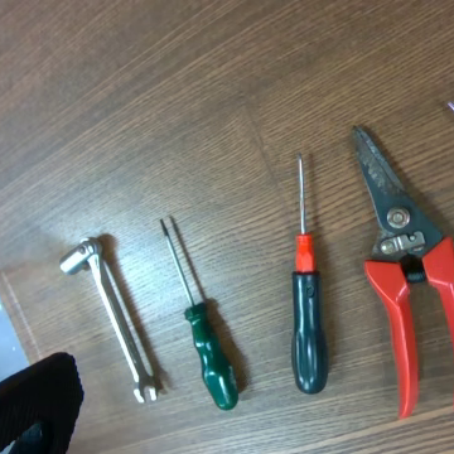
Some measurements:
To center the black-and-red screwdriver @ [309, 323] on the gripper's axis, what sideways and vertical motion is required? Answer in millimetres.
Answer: right 19 mm; down 84 mm
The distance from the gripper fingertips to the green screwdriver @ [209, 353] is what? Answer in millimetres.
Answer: 191 mm
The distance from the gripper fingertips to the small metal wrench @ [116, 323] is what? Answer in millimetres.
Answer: 243 mm
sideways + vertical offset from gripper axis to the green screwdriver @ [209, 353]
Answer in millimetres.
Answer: left 46 mm; down 120 mm
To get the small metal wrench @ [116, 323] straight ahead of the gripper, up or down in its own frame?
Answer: down
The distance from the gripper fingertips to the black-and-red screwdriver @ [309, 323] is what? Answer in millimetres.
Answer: 154 mm
